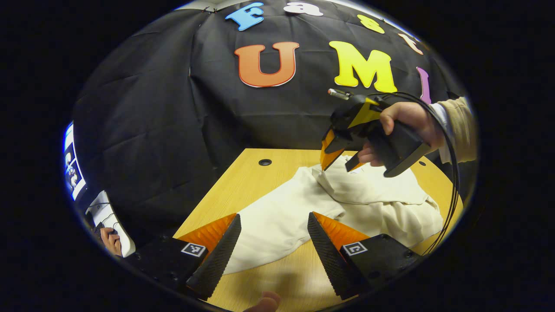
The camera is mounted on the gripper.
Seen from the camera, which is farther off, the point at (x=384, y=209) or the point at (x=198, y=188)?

The point at (x=198, y=188)

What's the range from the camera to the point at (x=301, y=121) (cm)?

Approx. 59.9 centimeters

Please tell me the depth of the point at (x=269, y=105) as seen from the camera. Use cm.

Approx. 58.9 centimeters

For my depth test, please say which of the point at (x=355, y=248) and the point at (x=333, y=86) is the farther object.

The point at (x=333, y=86)

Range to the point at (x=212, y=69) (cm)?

Approx. 49.9 centimeters

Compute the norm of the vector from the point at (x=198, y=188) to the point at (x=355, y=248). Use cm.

Approx. 86.6 centimeters

